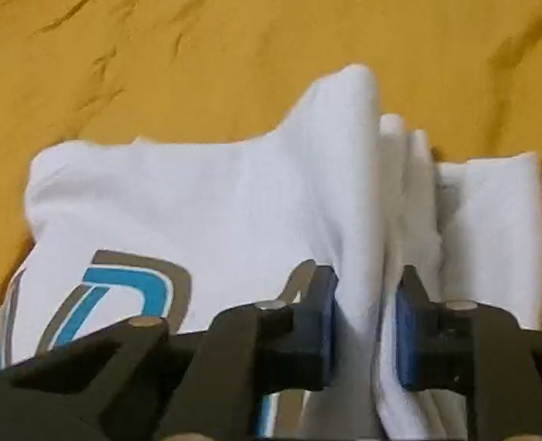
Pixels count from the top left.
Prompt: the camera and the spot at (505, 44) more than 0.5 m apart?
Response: no

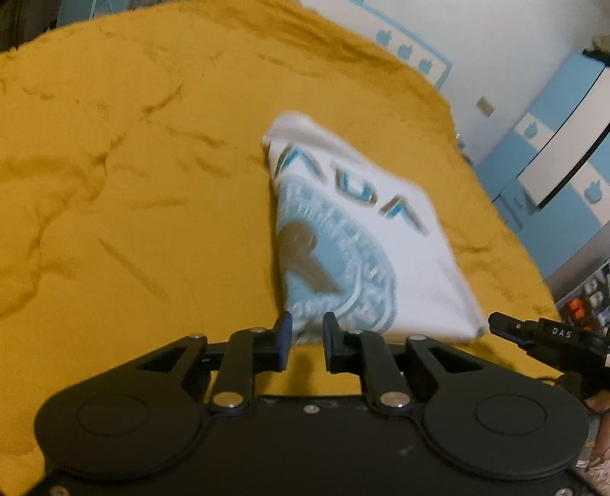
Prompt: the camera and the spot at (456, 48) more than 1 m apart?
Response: yes

